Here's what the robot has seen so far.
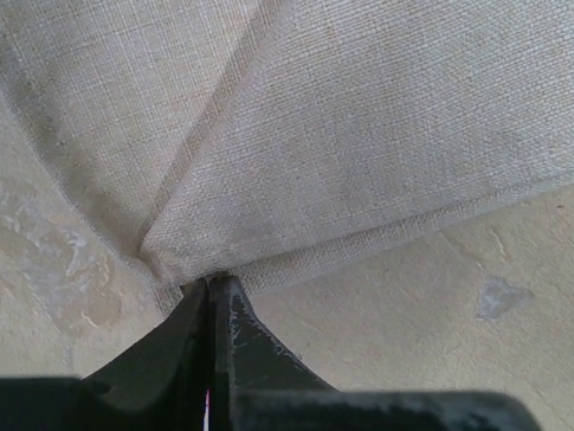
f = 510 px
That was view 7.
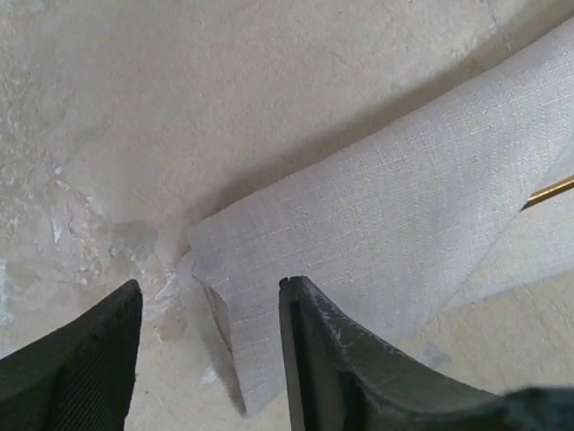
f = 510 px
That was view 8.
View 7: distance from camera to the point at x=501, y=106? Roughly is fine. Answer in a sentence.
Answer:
It's about 130 millimetres away.
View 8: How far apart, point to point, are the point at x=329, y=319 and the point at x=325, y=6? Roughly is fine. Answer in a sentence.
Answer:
That's roughly 135 millimetres.
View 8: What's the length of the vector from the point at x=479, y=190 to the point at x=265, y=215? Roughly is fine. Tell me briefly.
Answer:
Roughly 84 millimetres in a straight line.
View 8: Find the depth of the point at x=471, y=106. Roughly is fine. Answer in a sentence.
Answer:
It's roughly 196 millimetres from the lens.
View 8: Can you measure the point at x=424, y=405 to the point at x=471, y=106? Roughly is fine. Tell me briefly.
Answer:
Somewhere around 153 millimetres.
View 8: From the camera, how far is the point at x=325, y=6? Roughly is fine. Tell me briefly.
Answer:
About 198 millimetres.
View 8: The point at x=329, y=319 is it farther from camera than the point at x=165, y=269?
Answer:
nope
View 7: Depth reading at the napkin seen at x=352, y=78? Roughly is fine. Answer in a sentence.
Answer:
The camera is 126 millimetres from the napkin seen at x=352, y=78.
